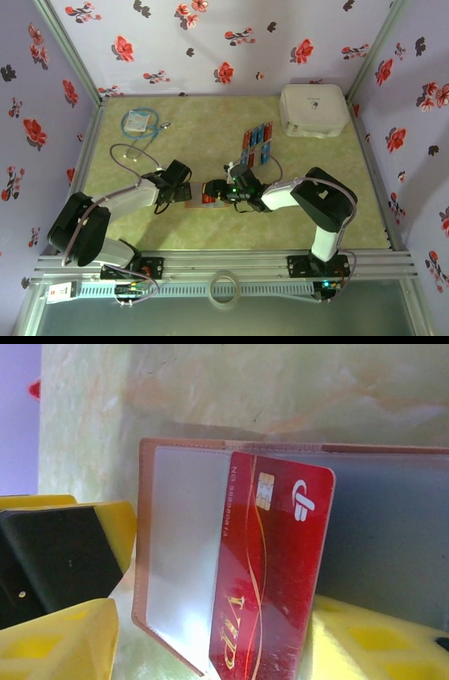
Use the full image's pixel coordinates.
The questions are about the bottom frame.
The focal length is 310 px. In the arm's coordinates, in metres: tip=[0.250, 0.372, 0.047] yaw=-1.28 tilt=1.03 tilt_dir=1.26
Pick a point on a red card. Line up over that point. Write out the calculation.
Red card: pixel (272, 560)
Going straight down, the gripper lands at: (236, 602)
Gap right in the image ~ 0.017 m
Gap up in the image ~ 0.015 m
Image right, in the arm's axes = (cos(yaw), sin(yaw)) = (cos(-1.28), sin(-1.28)) = (0.287, -0.958)
Image up, in the arm's axes = (-sin(yaw), cos(yaw)) = (0.958, 0.287)
Move = gap right * image right + gap up * image up = 0.017 * (0.287, -0.958) + 0.015 * (0.958, 0.287) = (0.019, -0.012) m
Goal = tip + move = (0.250, 0.372) + (0.019, -0.012) = (0.269, 0.360) m
Distance to move = sqrt(0.019**2 + (-0.012)**2) = 0.022 m
Lined up already (within 0.02 m)? 0.022 >= 0.02, so no
